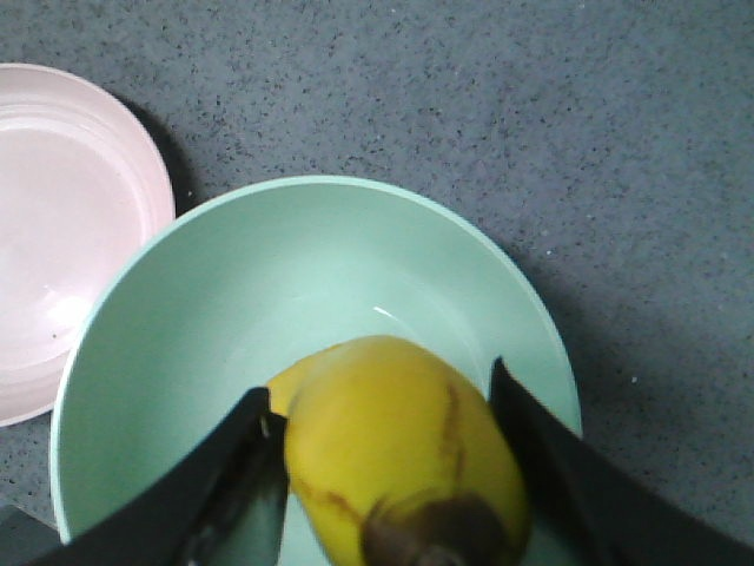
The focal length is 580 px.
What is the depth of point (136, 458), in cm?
25.6
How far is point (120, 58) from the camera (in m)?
0.353
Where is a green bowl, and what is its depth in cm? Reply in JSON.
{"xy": [286, 268], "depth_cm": 29.1}
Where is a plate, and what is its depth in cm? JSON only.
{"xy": [85, 183], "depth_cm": 33.3}
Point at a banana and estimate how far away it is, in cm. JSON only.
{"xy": [404, 472], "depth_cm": 7.7}
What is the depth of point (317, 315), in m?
0.307
